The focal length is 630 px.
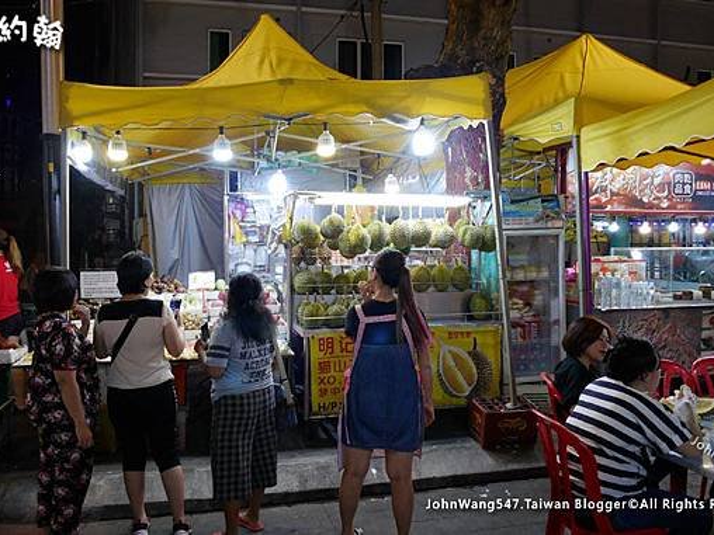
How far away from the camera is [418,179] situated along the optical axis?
9279 mm

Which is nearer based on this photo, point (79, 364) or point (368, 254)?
point (79, 364)

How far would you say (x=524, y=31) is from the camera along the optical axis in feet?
60.1

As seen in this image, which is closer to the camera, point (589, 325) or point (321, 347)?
point (589, 325)

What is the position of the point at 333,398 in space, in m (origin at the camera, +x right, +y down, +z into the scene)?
(-0.22, 1.23, 5.93)

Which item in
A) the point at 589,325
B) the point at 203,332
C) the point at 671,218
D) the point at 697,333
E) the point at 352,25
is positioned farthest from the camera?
the point at 352,25

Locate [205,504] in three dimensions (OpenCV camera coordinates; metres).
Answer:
(-1.10, 1.73, 4.59)

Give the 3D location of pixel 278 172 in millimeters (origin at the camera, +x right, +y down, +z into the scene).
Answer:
(-1083, -1328, 8753)

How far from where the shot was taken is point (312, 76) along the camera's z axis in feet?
27.9

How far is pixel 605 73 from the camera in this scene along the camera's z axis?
7877 millimetres

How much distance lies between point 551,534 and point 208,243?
10175 millimetres

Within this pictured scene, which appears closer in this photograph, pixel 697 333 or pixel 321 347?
pixel 321 347

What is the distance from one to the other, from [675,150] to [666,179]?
241cm

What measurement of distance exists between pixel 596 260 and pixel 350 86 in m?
3.98

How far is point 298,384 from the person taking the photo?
243 inches

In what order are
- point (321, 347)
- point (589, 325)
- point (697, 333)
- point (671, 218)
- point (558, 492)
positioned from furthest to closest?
point (671, 218) → point (697, 333) → point (321, 347) → point (589, 325) → point (558, 492)

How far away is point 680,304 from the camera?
7.41 meters

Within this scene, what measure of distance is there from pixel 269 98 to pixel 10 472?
3681mm

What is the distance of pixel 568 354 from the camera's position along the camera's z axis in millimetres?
3961

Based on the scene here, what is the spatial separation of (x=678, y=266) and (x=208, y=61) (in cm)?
1271

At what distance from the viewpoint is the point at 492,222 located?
6.13 meters

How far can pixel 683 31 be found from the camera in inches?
773

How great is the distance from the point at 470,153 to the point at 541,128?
37.6 inches
